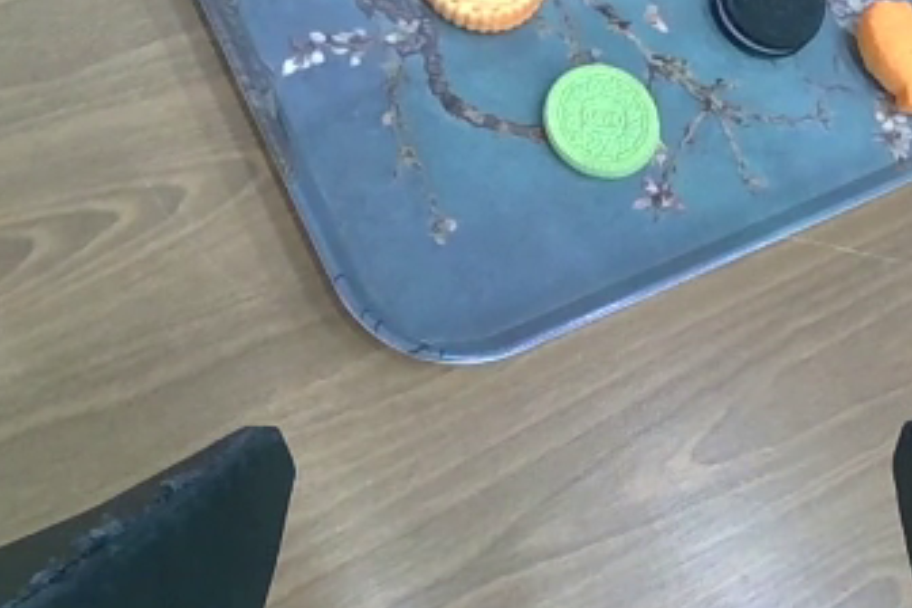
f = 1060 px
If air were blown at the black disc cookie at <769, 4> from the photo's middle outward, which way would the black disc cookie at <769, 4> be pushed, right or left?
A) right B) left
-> A
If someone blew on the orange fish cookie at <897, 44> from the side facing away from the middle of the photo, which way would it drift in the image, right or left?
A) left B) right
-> A
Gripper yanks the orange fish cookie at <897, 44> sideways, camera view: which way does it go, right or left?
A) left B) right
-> A
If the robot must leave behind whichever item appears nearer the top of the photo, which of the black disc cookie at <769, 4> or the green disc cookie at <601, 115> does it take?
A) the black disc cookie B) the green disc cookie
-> B
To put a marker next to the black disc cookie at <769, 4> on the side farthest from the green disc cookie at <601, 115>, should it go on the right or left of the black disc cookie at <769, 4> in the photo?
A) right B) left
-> A
